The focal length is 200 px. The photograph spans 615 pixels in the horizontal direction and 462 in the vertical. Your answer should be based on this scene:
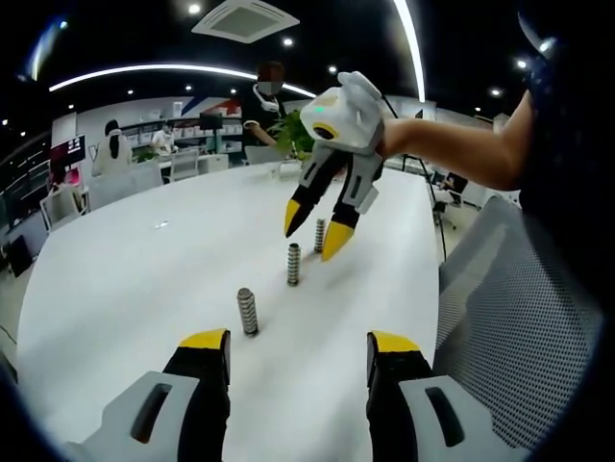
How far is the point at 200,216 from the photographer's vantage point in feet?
1.56

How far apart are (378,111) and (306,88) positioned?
18.600 feet

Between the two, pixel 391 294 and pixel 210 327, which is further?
pixel 391 294

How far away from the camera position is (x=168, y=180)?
2442 mm

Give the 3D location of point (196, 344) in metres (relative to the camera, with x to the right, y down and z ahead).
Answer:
(-0.055, 0.054, 0.083)

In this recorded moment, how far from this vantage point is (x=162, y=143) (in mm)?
2541

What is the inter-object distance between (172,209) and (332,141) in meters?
0.54

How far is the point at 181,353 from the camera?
7.2 cm

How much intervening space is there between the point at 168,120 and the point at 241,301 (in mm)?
5375

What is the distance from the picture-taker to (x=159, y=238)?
35.7 cm

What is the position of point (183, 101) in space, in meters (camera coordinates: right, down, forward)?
(-2.994, -3.360, 3.493)

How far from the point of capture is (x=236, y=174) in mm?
1016

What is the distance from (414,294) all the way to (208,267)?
1.013 ft

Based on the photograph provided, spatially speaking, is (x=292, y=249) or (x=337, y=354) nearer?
(x=337, y=354)

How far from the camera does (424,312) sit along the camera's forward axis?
218 millimetres

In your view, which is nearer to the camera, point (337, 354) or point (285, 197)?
point (337, 354)

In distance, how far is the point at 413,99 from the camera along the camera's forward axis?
356.1 centimetres

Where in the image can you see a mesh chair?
(509, 308)
